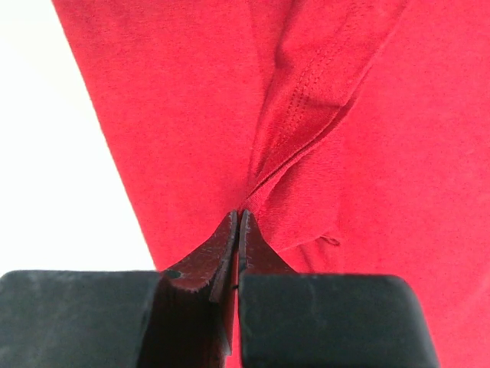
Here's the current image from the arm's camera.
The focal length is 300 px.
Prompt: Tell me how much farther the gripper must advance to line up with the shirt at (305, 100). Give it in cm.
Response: Approximately 5.7 centimetres

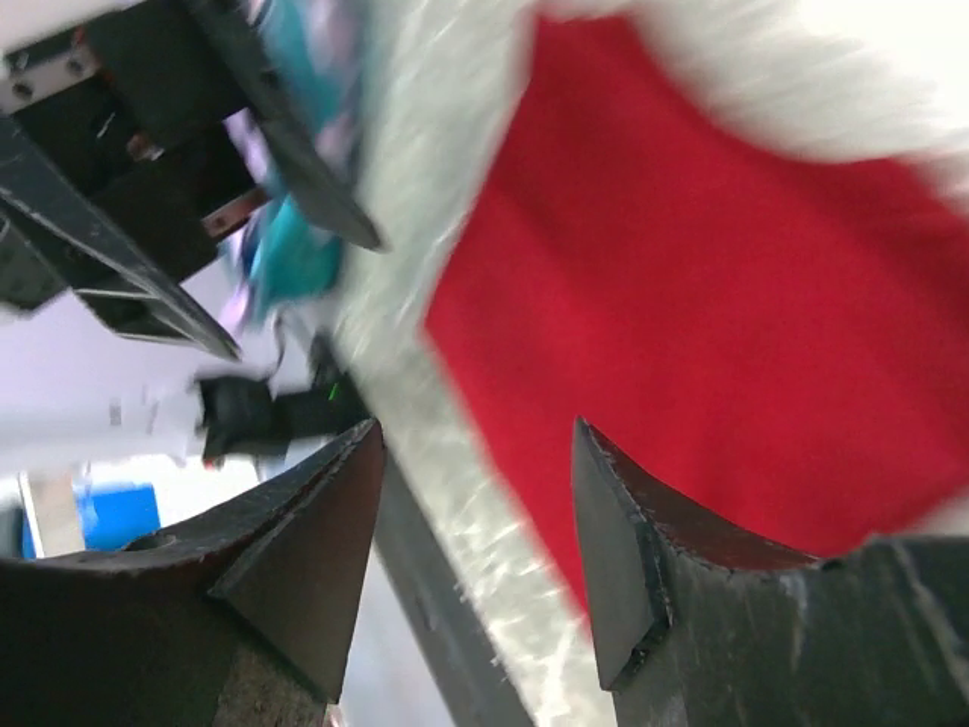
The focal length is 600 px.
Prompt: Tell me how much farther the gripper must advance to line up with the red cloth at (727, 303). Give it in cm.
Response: Approximately 7.6 centimetres

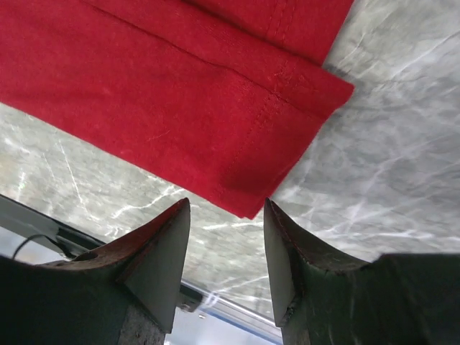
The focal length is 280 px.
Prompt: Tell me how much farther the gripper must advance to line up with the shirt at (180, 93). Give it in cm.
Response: Approximately 3.4 centimetres

